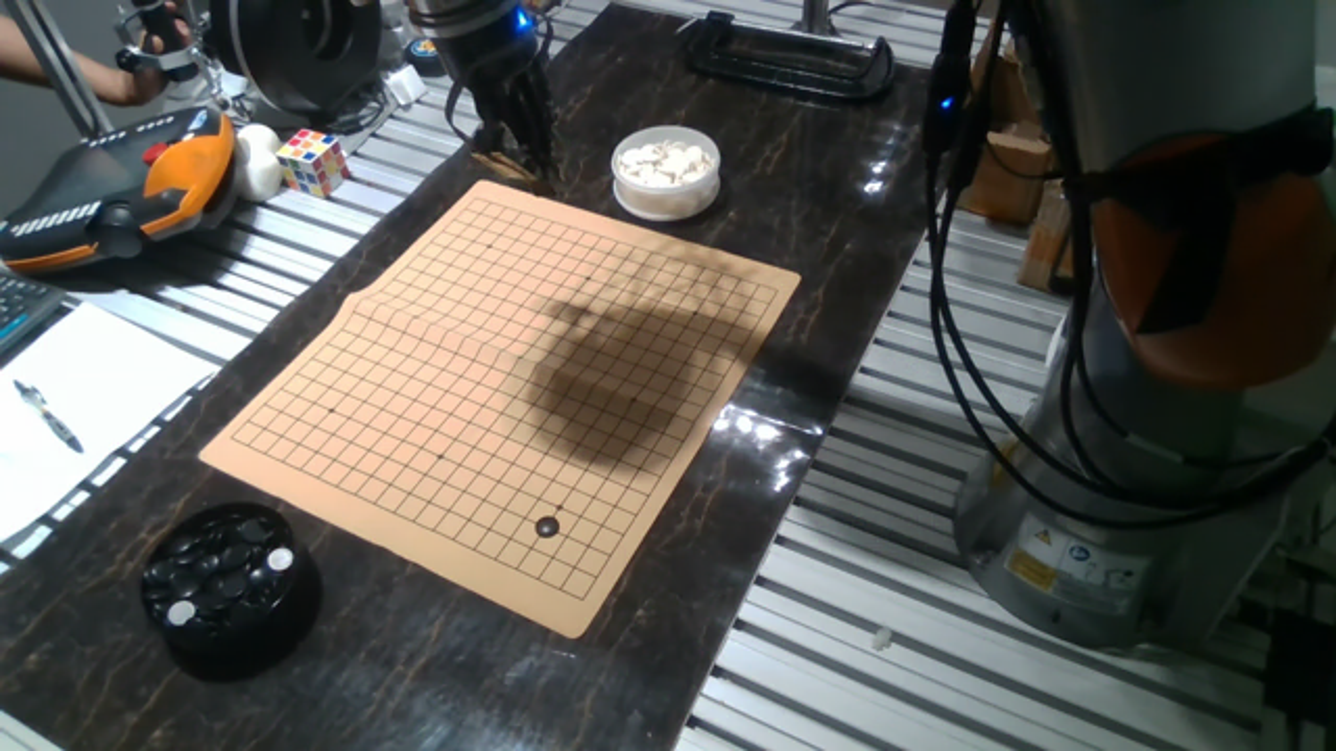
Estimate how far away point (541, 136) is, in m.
0.814
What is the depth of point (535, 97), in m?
0.788
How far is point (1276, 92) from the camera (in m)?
0.447
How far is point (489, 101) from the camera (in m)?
0.740
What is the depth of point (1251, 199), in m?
0.461
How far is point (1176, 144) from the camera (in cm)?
46.7
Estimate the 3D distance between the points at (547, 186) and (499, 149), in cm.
9.1
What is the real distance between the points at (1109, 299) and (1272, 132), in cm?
11.1
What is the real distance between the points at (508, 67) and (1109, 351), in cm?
46.7
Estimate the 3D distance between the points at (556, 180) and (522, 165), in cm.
7.0
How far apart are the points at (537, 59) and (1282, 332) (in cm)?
58.6
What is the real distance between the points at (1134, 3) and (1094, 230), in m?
0.116
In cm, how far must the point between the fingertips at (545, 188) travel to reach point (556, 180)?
1.2
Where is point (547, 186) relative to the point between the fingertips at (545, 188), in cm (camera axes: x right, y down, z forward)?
0.4, 0.2, -1.9
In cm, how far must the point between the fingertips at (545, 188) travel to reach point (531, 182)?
2.9
